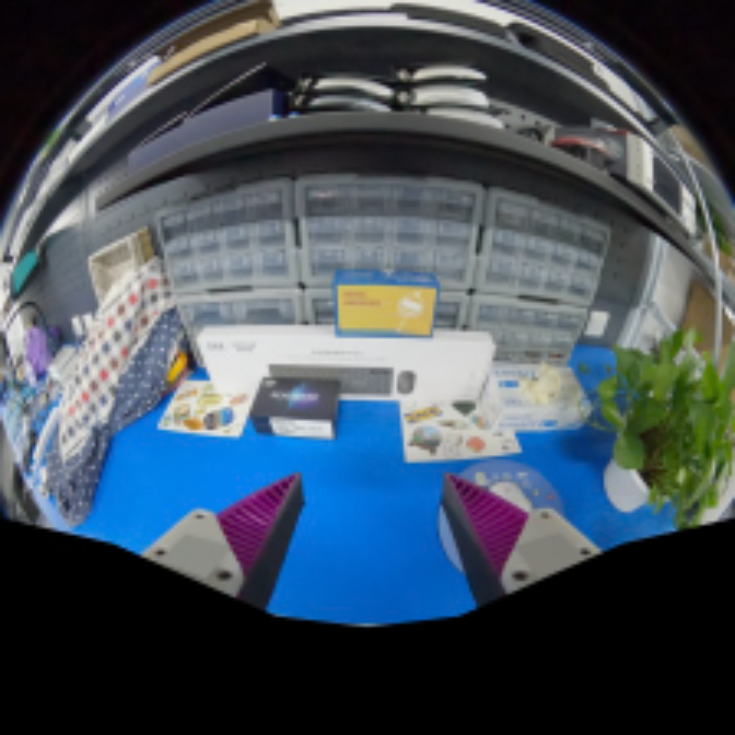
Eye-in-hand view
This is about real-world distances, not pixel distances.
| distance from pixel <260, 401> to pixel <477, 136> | 48.6 centimeters |
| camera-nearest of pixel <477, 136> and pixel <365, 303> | pixel <477, 136> |
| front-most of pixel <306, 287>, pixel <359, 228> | pixel <359, 228> |
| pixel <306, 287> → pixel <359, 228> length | 13.5 centimeters |
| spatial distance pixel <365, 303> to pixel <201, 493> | 39.5 centimeters |
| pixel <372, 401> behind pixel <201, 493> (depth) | 16.4 centimeters |
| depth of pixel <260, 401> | 45.8 centimeters |
